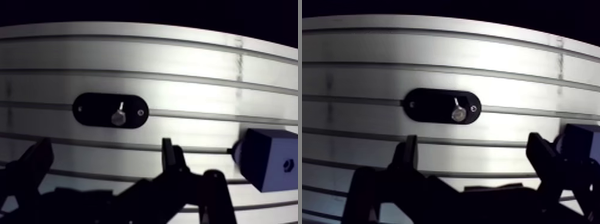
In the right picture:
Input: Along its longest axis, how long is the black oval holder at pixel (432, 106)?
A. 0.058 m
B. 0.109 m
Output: B
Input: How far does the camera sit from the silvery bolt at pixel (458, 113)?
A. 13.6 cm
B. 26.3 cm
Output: B
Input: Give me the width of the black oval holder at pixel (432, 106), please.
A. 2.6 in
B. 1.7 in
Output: B
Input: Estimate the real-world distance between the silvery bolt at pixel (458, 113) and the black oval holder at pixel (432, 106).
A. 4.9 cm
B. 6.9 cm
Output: A
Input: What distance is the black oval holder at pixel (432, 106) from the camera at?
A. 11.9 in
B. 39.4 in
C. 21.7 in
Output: A
